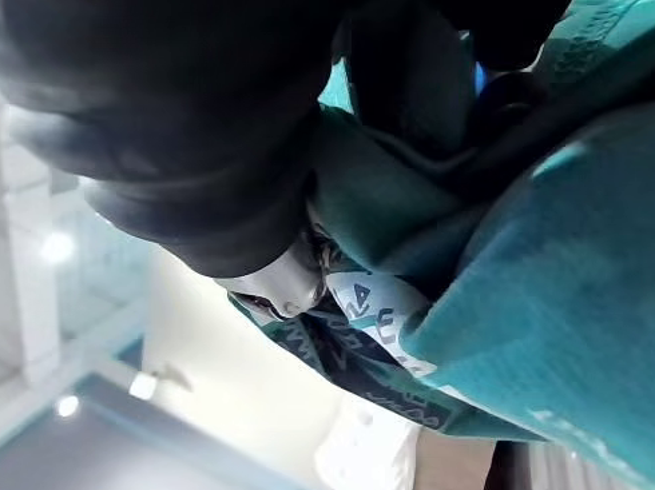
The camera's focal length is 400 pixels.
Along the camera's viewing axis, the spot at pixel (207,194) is 2.4 in out.
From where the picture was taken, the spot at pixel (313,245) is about 3.5 in away.
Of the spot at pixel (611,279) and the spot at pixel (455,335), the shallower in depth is the spot at pixel (611,279).
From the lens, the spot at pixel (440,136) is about 3.0 in away.
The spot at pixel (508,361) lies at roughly 2.5 in from the camera.
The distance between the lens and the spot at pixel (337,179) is 2.8 in.
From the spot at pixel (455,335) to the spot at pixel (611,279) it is 1.1 in.
